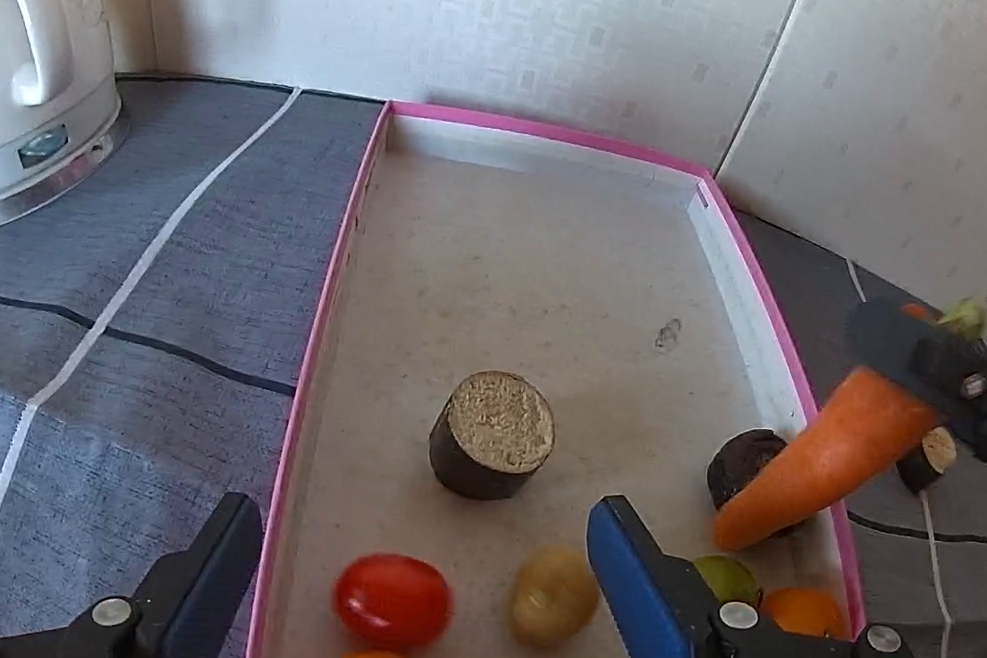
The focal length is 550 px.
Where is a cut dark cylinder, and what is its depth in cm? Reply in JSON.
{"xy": [493, 434], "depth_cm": 15.6}
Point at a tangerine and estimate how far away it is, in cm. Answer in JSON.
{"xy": [801, 611], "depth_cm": 12.4}
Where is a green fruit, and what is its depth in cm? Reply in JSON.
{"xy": [729, 577], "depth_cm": 13.2}
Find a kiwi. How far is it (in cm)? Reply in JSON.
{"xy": [551, 595], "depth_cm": 13.3}
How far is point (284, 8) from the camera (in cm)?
27.9
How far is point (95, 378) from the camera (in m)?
0.17
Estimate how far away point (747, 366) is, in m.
0.22
